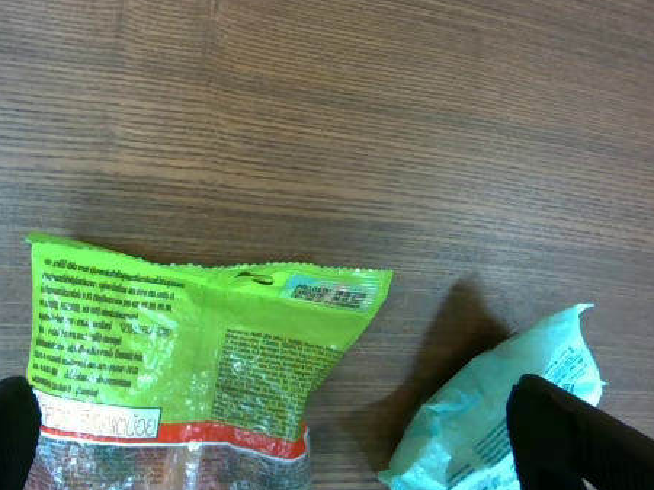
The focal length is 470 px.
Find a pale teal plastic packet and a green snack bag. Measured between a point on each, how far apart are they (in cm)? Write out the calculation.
Pale teal plastic packet: pixel (454, 458), depth ≈ 21.3 cm
Green snack bag: pixel (185, 352), depth ≈ 18.0 cm
Offset across the image ≈ 12.9 cm
Depth offset = 21.3 - 18.0 = 3.3 cm
Straight-line distance = √(offset across the image² + depth offset²) = √(12.9² + 3.3²) = 13.3 cm
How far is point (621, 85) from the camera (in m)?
0.263
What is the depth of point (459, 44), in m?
0.236
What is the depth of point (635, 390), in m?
0.281
